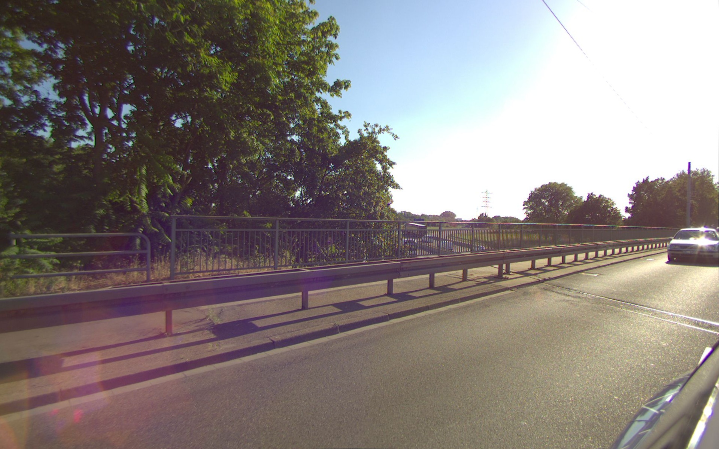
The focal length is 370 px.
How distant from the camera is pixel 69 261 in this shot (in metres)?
7.73

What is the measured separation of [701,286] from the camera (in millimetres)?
8641

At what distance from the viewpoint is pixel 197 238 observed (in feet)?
32.2

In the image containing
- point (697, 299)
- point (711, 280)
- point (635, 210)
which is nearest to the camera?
point (697, 299)

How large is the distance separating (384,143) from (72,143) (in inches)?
439

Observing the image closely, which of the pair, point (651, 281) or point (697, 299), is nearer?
point (697, 299)

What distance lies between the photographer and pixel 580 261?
1319 centimetres

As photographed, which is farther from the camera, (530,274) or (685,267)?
(685,267)

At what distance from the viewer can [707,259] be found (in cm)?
1546

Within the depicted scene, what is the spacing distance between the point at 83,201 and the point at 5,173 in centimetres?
902

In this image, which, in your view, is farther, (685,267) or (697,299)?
(685,267)

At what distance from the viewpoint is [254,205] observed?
13.2 m

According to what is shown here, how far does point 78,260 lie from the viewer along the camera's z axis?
25.1 ft

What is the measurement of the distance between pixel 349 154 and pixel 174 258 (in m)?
9.24

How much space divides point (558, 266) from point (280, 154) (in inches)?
467

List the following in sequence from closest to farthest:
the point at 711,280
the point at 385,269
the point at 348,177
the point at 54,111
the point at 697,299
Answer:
the point at 385,269
the point at 697,299
the point at 54,111
the point at 711,280
the point at 348,177

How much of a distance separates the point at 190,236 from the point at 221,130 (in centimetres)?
261

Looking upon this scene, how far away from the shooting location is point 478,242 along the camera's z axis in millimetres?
15617

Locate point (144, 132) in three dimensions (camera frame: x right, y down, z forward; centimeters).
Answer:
(-532, -214, 942)

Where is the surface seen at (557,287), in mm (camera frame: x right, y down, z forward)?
(4705, 1518, 8645)

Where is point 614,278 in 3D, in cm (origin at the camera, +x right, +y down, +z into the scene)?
(690, 150, 988)

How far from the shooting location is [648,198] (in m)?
67.7

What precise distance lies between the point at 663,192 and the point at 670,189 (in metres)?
4.43
